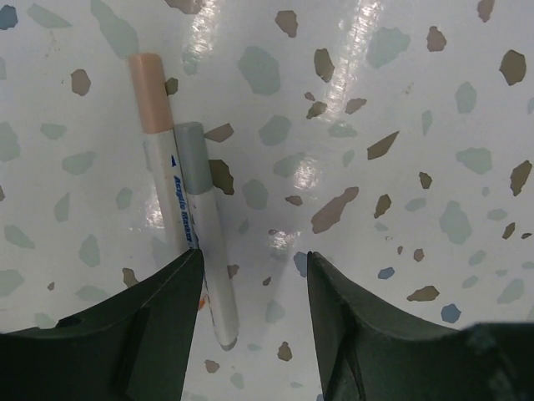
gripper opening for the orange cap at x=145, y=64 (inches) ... 0.5
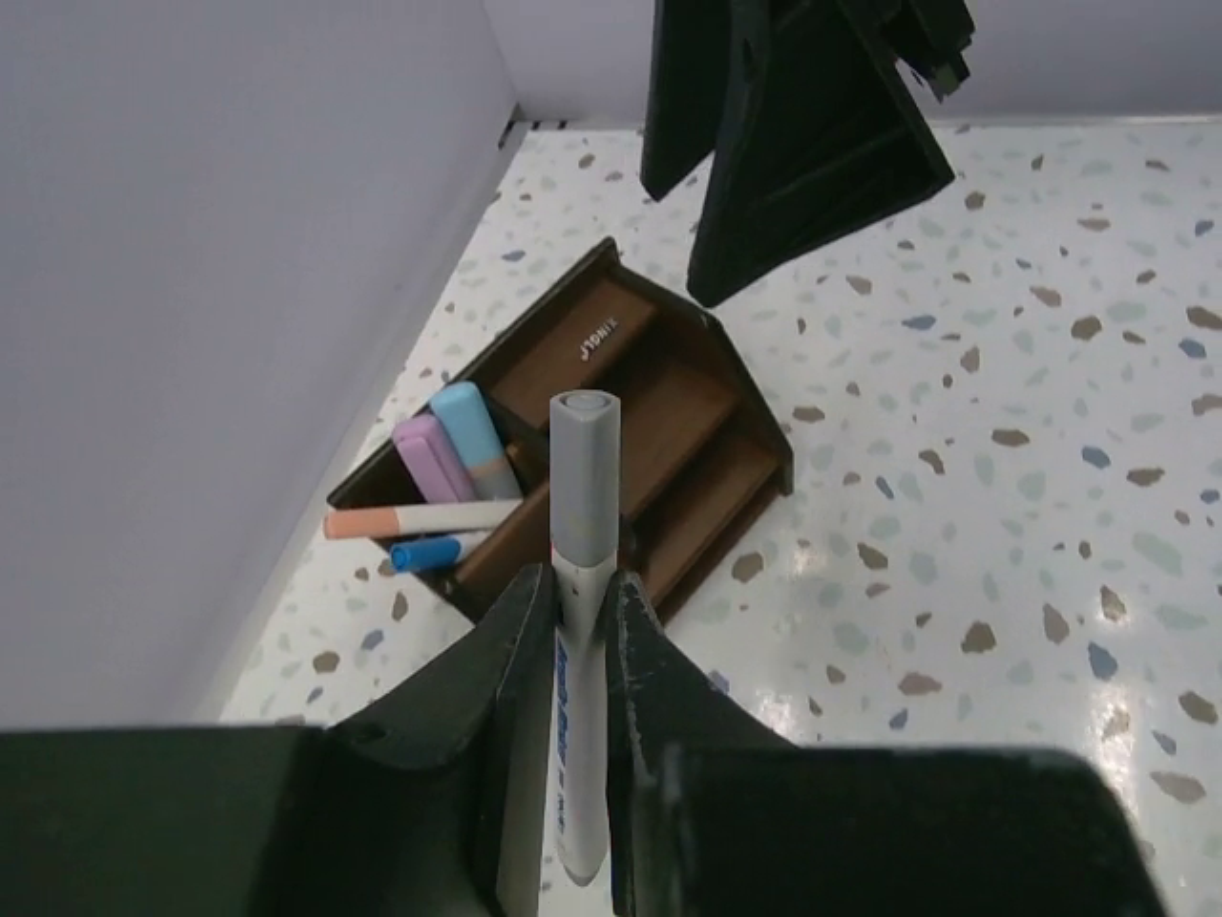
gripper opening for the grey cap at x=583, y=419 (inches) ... 0.5
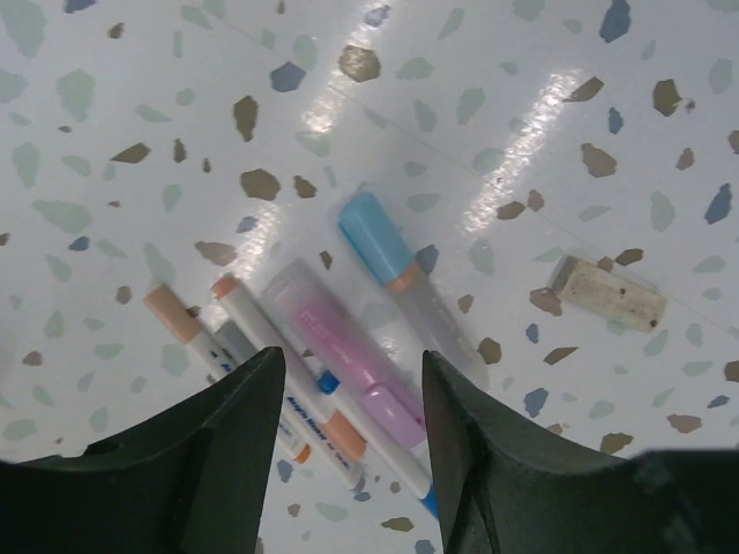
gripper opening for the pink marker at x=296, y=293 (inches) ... 1.0
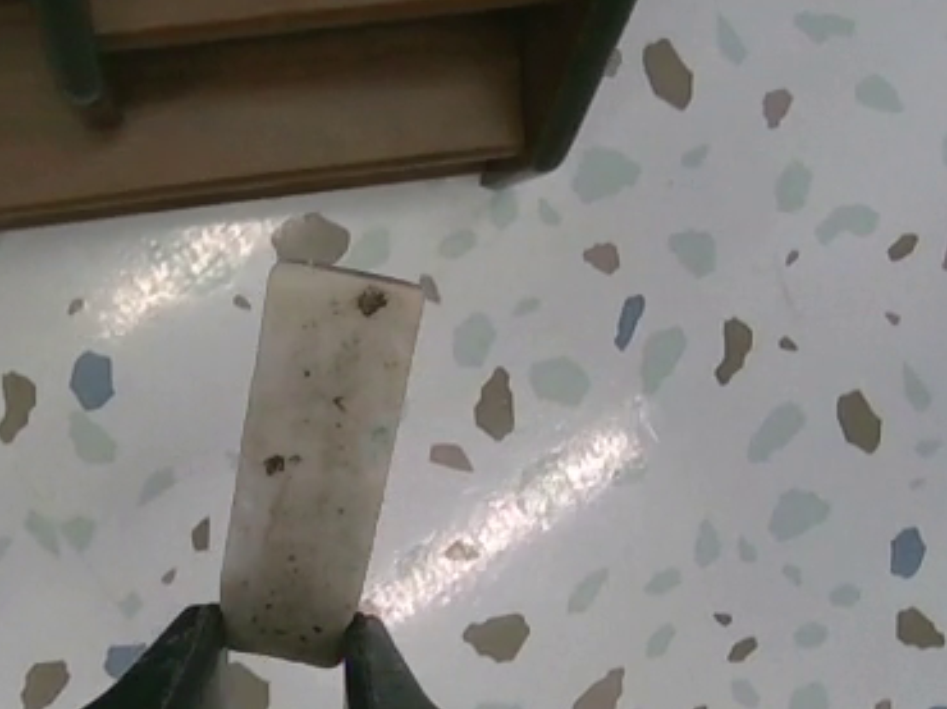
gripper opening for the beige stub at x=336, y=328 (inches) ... 0.8
